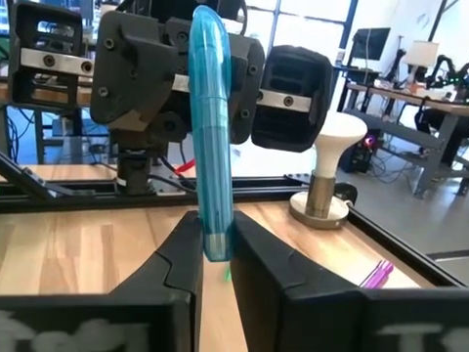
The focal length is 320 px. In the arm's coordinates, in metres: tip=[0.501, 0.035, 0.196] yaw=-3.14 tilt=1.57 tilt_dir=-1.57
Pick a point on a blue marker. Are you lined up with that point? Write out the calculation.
Blue marker: at (208, 44)
Going straight down, the gripper lands at: (221, 227)
Gap right in the picture ≈ -0.009 m
Gap up in the picture ≈ 0.010 m
Picture right, in the arm's axes = (cos(yaw), sin(yaw)) = (cos(-3.14), sin(-3.14)) = (-1.000, -0.002)
Picture up, in the arm's axes = (-sin(yaw), cos(yaw)) = (0.002, -1.000)
Move = gap right × picture right + gap up × picture up = -0.009 × (-1.000, -0.002) + 0.010 × (0.002, -1.000) = (0.009, -0.010) m
New position = tip + move = (0.501, 0.035) + (0.009, -0.010) = (0.510, 0.025) m
Distance to move = √(0.009² + (-0.010)²) = 0.013 m
Lined up (within 0.02 m)? 0.013 < 0.02, so yes
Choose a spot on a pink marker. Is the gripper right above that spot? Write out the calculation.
Pink marker: at (375, 280)
Going straight down, the gripper lands at: (221, 227)
Gap right in the picture ≈ 0.232 m
Gap up in the picture ≈ 0.229 m, after correcting for the viewing angle (in raw pixels, the point is below the landing spot)
Picture right, in the arm's axes = (cos(yaw), sin(yaw)) = (cos(-3.14), sin(-3.14)) = (-1.000, -0.002)
Picture up, in the arm's axes = (-sin(yaw), cos(yaw)) = (0.002, -1.000)
Move = gap right × picture right + gap up × picture up = 0.232 × (-1.000, -0.002) + 0.229 × (0.002, -1.000) = (-0.232, -0.229) m
New position = tip + move = (0.501, 0.035) + (-0.232, -0.229) = (0.269, -0.194) m
Distance to move = √((-0.232)² + (-0.229)²) = 0.326 m
Lined up (within 0.02 m)? 0.326 ≥ 0.02, so no
